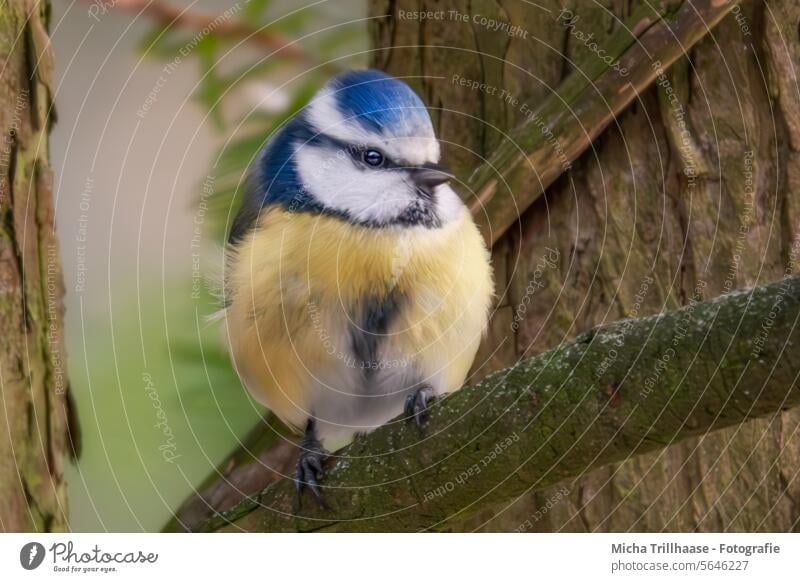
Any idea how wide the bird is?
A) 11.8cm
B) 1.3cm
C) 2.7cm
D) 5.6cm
D
